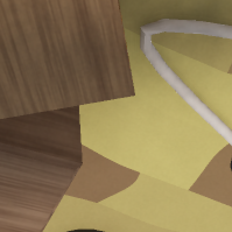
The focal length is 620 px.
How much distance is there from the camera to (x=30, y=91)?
115 mm

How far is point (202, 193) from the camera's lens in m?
0.192

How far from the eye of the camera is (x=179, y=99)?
165 millimetres

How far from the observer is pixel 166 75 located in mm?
155

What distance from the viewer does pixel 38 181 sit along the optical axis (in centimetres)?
13.8
